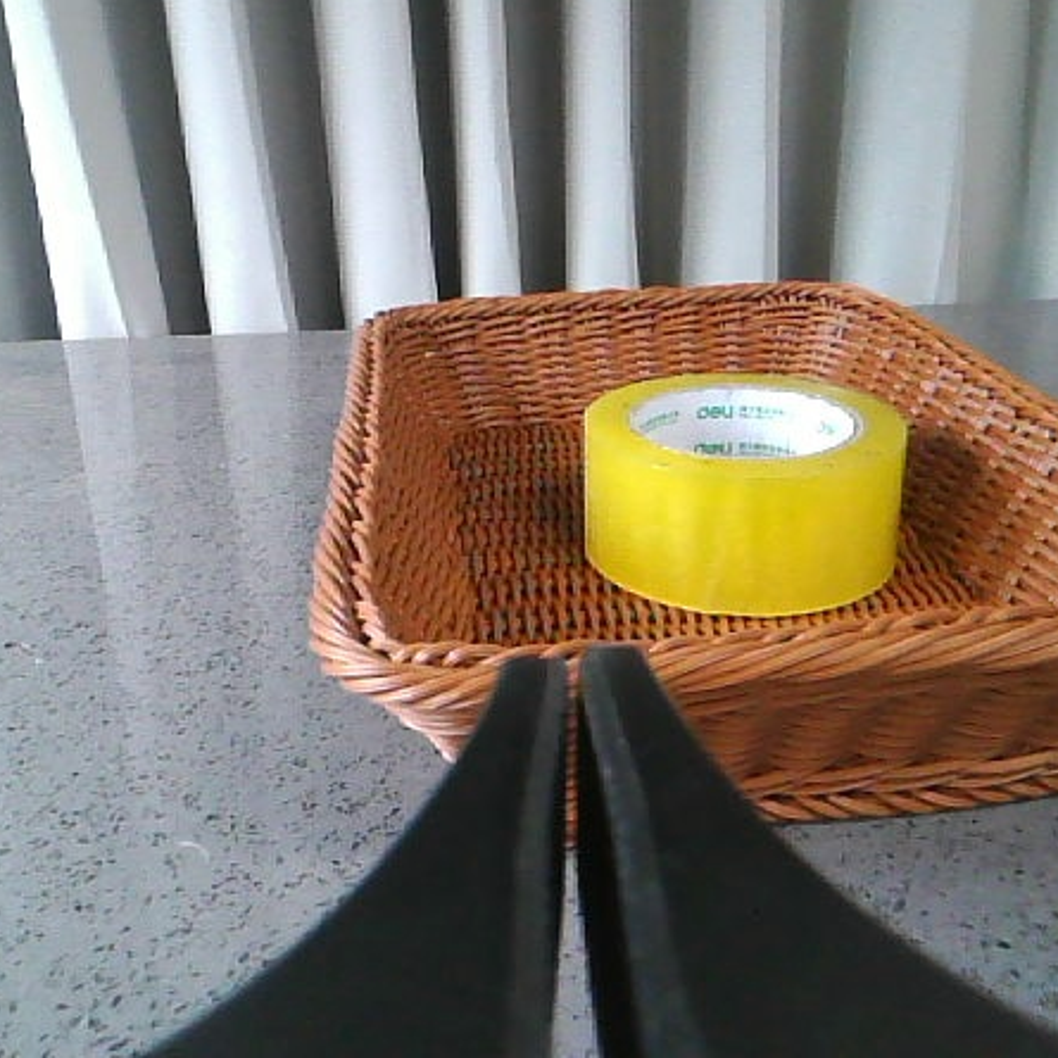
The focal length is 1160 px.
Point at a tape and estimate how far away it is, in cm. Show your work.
Location: (747, 500)
Endpoints: (586, 495), (902, 495)
Size in pixels = 902 − 586 = 316 px
Actual size ≈ 10.5 cm
Distance from the camera = focal length × actual size ÷ size in pixels = 1160 × 10.5 ÷ 316 = 38.5 cm
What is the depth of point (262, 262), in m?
0.75
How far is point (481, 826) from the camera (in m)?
0.08
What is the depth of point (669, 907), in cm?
7.0
